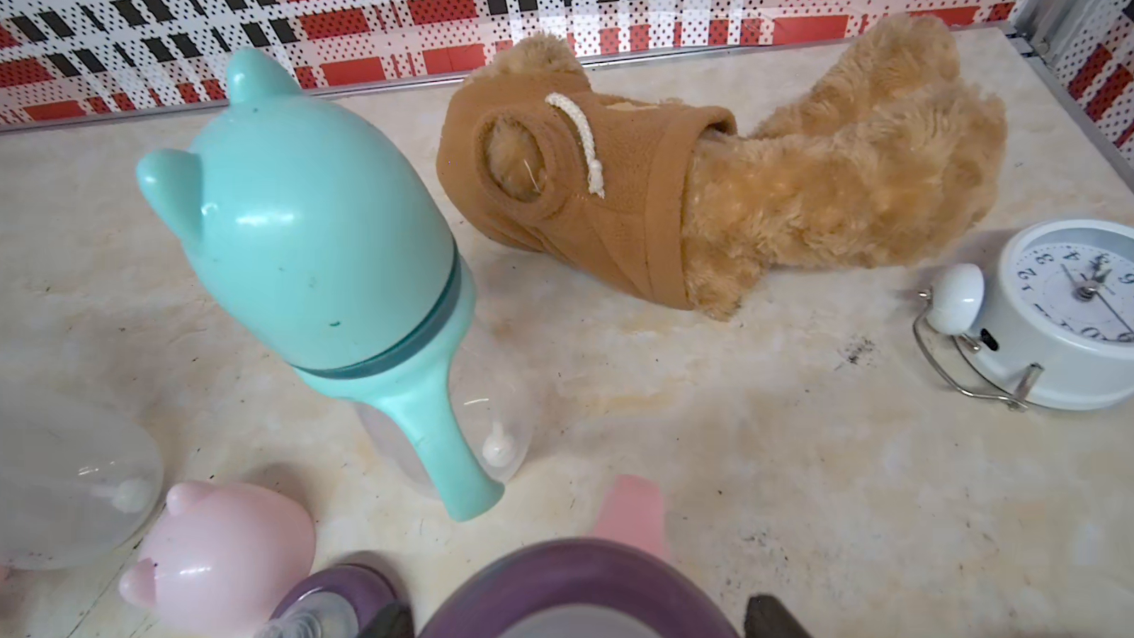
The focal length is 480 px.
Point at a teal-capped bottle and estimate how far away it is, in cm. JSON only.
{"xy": [297, 208], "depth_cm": 12.2}
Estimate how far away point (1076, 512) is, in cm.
22.7
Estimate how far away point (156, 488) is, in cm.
27.8
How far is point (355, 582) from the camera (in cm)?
23.0
